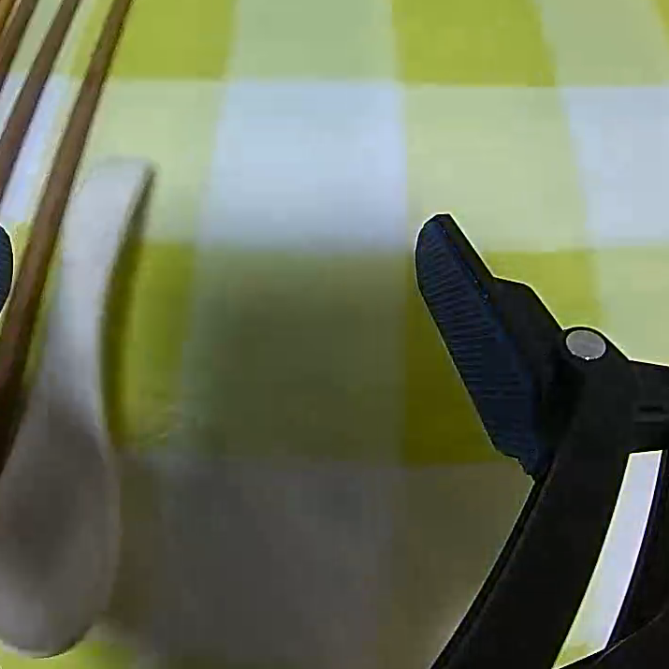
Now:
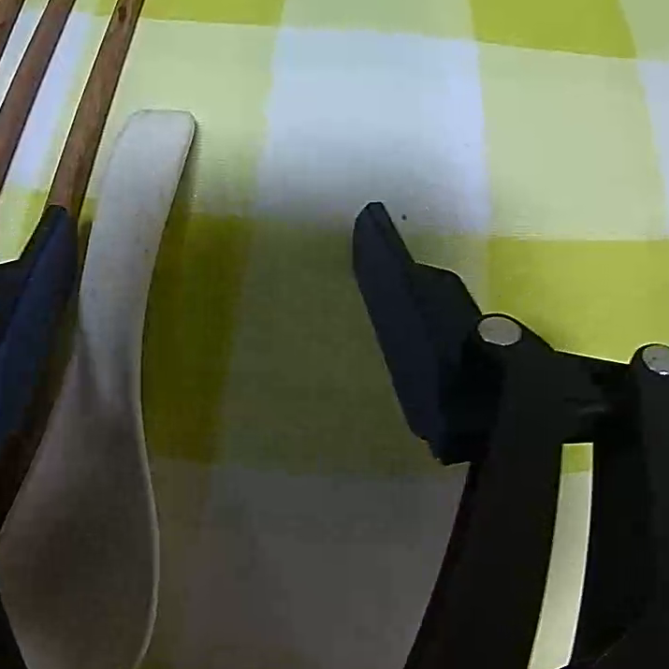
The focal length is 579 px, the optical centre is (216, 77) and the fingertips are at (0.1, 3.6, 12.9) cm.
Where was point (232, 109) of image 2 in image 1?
[187, 155]
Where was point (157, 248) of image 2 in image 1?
[111, 274]
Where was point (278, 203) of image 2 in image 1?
[227, 233]
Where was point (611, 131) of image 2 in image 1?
[533, 155]
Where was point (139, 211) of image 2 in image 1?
[96, 244]
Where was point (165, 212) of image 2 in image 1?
[118, 244]
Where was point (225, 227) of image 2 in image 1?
[181, 255]
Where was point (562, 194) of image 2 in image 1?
[484, 215]
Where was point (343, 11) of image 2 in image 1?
[286, 64]
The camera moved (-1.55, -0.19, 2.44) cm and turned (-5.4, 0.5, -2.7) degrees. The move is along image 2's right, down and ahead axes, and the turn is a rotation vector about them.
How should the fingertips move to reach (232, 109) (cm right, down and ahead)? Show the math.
Match in image 1: (187, 155)
Lens distortion: small
Without the rotation = (187, 155) rotated by (5.4, -0.5, 2.7) degrees = (180, 98)
Disparity in x = 180 - 232 = -52 px
Pixels from centre = 180 - 216 = -36 px
Depth = (focal length * move right - pixels from centre * move ahead) / disparity = (579 * (-1.55) - (-36) * 2.44) / (-52) = (-897.45 - (-87.84)) / (-52) = -809.61 / (-52) = 15.6 cm
Right of the camera = (x - centre x) * depth / focal length = (232 - 216) * 15.6 / 579 = 0.4 cm
Down from the camera = (y - centre y) * depth / focal length = (109 - 77) * 15.6 / 579 = 0.9 cm
From the fingertips = (right, down, depth) - fingertips = (0.4, 0.9, 15.6) - (0.1, 3.6, 12.9) = (0.3, -2.7, 2.7) cm
Between the fingers? no
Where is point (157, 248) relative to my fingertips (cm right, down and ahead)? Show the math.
Match in image 1: (111, 274)
Lens distortion: too large to triangulate
Depth by eye ~ 12.2 cm
Right of the camera = (x - centre x) * depth / focal length = (157 - 216) * 12.2 / 579 = -1.2 cm
Down from the camera = (y - centre y) * depth / focal length = (248 - 77) * 12.2 / 579 = 3.6 cm
From the fingertips = (right, down, depth) - fingertips = (-1.2, 3.6, 12.2) - (0.1, 3.6, 12.9) = (-1.3, 0.0, -0.7) cm
Between the fingers? yes
